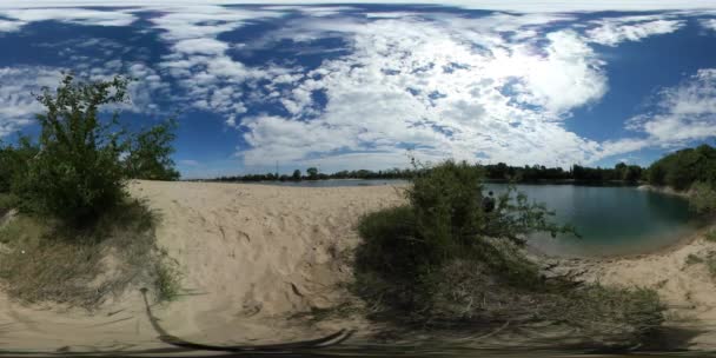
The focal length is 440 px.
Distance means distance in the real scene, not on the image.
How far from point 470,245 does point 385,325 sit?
2.15 metres

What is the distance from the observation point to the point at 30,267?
21.5 ft

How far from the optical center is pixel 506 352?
394 cm

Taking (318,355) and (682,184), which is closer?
(318,355)

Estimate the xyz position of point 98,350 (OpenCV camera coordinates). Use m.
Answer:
(-2.32, 1.53, 3.90)

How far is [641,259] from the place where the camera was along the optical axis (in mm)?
9516

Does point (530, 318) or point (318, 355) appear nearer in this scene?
point (318, 355)

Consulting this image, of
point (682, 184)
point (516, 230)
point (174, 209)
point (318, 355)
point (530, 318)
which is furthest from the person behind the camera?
point (682, 184)

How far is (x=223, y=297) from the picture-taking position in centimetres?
589

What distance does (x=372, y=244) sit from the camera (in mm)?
7051

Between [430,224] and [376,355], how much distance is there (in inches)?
111

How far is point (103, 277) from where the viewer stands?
20.3ft

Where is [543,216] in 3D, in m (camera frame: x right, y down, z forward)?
(2.88, 0.58, 6.79)

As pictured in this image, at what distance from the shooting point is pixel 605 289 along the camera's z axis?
20.4 feet

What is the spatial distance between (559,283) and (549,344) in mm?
3238

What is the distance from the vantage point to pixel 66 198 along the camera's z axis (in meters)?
7.07

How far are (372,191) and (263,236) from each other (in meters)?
6.02

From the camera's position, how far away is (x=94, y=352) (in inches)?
149

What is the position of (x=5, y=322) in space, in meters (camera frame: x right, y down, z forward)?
(-4.02, 1.63, 4.99)

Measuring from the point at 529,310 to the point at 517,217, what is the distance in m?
2.08

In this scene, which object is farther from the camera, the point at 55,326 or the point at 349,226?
the point at 349,226

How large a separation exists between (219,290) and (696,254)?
8608 millimetres

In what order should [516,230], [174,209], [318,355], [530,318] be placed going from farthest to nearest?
[174,209] → [516,230] → [530,318] → [318,355]
